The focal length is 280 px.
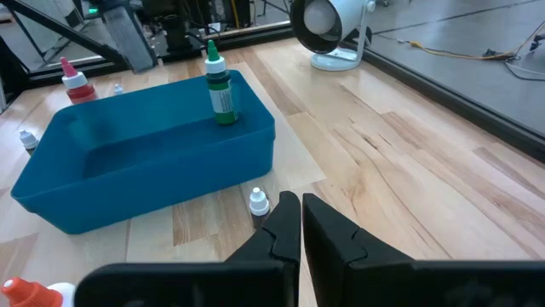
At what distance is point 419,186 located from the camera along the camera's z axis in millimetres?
296

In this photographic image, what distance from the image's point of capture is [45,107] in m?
0.55

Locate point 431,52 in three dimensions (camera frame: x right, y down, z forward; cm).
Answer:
(159.8, -103.2, 276.6)

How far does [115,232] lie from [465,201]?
358 mm

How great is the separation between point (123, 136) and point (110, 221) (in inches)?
6.65

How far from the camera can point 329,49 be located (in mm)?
504

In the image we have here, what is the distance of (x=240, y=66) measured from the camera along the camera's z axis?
2.043 feet

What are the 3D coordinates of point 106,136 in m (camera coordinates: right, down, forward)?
(-0.245, -0.028, 0.406)

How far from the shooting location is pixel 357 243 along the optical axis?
65 millimetres

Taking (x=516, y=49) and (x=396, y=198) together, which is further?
(x=516, y=49)

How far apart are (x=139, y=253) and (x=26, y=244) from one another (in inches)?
5.07

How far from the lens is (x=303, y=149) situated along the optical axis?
364mm

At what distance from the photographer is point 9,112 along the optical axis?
1.764 feet

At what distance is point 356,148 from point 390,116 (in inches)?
3.79

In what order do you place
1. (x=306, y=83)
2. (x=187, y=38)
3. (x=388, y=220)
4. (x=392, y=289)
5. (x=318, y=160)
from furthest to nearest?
(x=187, y=38), (x=306, y=83), (x=318, y=160), (x=388, y=220), (x=392, y=289)

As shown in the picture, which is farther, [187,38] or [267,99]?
[187,38]

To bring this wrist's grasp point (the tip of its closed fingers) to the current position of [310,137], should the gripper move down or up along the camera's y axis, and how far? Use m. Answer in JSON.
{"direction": "up", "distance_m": 0.042}

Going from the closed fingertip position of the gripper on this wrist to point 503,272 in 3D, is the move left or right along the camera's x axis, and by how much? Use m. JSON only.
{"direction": "right", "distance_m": 0.019}

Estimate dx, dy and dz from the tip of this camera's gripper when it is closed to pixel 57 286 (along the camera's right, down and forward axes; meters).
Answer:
(-0.119, 0.048, 0.029)

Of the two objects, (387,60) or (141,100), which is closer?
(141,100)

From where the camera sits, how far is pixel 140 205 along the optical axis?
288 mm

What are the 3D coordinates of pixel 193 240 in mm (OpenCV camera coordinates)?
(-77, 83, 269)

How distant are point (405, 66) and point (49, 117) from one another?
663 mm

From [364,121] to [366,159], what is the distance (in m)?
0.09

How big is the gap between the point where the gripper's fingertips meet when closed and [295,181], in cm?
21.1

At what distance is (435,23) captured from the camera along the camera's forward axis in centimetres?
342.6

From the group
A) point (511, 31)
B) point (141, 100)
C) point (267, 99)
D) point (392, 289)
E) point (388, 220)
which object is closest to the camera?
point (392, 289)
